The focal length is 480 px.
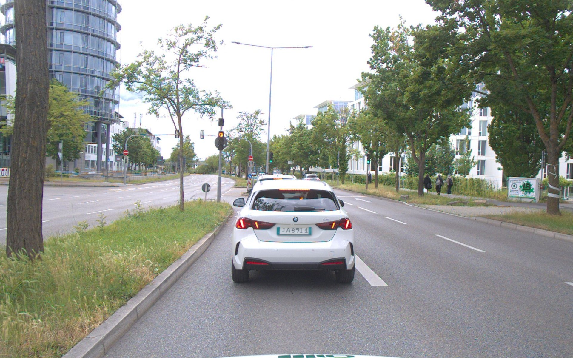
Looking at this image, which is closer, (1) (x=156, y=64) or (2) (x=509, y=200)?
(1) (x=156, y=64)

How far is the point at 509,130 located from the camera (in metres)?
30.9

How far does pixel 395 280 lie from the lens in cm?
732

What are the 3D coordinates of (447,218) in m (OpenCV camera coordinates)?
(6.00, 1.55, 18.54)

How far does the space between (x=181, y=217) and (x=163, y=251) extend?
6.17 meters

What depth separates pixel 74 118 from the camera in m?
50.6

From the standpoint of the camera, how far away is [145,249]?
778cm

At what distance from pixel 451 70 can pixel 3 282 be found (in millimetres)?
19318

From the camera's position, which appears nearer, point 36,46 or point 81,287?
point 81,287

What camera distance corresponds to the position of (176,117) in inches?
635

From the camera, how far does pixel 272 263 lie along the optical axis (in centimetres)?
640

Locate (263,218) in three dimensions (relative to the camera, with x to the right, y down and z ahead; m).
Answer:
(-0.37, 0.55, 6.49)

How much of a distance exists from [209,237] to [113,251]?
3468mm

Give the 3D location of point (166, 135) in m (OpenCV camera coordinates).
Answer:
(-14.98, -4.59, 57.65)

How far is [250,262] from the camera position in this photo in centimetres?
623

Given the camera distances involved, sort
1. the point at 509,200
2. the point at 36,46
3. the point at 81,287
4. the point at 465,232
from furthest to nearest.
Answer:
the point at 509,200 > the point at 465,232 > the point at 36,46 > the point at 81,287

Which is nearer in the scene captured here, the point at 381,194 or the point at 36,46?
the point at 36,46

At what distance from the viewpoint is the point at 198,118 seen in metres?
14.9

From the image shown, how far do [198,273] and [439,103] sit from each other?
1626 cm

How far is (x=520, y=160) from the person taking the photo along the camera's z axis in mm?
31598

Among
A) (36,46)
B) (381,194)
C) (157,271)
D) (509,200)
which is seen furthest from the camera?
(381,194)

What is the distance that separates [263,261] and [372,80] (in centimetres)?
2890

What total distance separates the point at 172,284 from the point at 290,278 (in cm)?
163
